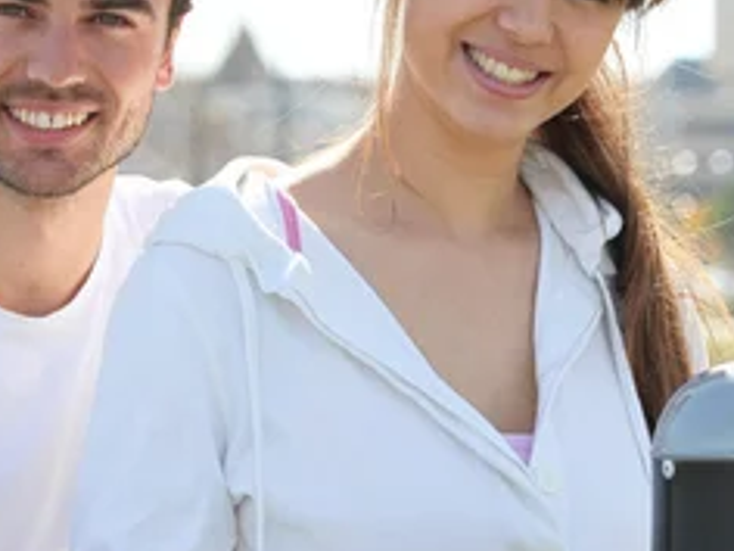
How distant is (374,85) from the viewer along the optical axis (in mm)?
2495

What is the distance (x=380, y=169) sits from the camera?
7.89ft

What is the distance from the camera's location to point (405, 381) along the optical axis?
2.23 metres

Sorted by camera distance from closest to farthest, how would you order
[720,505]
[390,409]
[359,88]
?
[720,505] → [390,409] → [359,88]

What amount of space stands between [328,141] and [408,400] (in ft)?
1.48

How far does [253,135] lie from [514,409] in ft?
164

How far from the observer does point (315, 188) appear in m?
2.39

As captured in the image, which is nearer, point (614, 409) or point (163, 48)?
point (614, 409)

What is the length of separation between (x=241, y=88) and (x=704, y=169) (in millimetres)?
27587

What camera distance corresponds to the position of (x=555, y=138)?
2606mm

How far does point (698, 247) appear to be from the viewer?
2.74 meters

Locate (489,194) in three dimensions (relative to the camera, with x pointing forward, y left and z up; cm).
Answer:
(244, -11, 7)

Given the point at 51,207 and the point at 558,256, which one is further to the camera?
the point at 51,207

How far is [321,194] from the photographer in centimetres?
238

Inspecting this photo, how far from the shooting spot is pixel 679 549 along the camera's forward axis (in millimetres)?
1710

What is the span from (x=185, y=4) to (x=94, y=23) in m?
0.20

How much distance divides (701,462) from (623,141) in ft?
3.19

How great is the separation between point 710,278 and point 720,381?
0.98 m

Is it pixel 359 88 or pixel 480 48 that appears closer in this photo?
pixel 480 48

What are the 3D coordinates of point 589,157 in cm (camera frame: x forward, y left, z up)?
(259, -21, 11)

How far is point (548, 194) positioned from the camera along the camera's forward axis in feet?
8.23

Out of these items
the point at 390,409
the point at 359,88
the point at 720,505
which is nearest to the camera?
the point at 720,505

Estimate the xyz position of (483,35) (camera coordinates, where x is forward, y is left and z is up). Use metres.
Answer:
(2.26, -0.09, 0.19)
